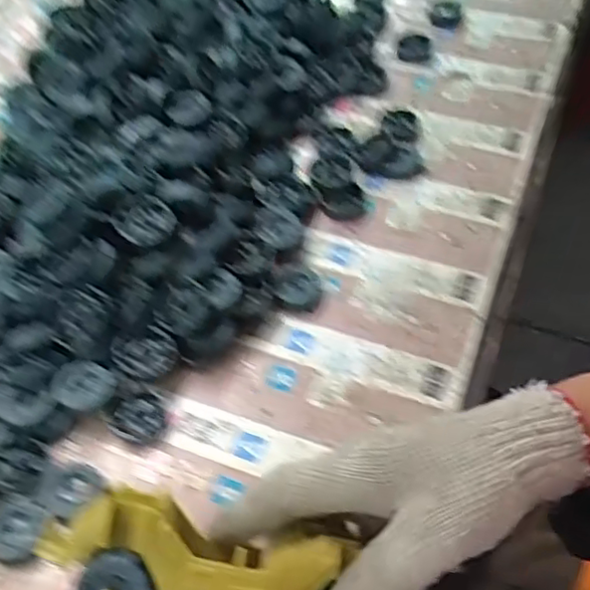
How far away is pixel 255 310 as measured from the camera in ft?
1.624

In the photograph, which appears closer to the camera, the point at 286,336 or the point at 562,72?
the point at 286,336

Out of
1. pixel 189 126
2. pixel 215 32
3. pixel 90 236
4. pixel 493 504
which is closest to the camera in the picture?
pixel 493 504

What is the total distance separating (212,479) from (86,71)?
0.388 metres

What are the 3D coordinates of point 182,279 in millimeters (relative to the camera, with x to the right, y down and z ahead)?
(-81, -10, 471)

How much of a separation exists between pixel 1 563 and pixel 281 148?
0.413m

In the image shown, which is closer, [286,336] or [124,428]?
[124,428]

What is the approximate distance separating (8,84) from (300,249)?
37.7cm

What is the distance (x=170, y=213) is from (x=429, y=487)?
0.979 ft

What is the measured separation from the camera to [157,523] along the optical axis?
0.998 ft

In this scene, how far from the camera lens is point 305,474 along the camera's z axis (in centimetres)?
31.7

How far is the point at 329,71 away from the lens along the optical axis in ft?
2.138

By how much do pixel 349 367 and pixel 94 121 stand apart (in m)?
0.313

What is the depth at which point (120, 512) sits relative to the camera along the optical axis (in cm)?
31.2

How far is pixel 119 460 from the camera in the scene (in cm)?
43.2

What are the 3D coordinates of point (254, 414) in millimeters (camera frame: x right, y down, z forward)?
(-29, 86, 456)

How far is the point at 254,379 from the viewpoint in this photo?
47.4 cm

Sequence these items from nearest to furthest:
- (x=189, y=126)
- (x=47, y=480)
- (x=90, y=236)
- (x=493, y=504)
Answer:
(x=493, y=504) < (x=47, y=480) < (x=90, y=236) < (x=189, y=126)

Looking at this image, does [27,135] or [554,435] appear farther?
[27,135]

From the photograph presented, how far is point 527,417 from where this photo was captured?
0.312 metres

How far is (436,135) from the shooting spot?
0.626 metres

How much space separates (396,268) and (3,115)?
16.49 inches

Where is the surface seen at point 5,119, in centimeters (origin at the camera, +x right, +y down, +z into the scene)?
(-28.4, -16.9, 65.2)
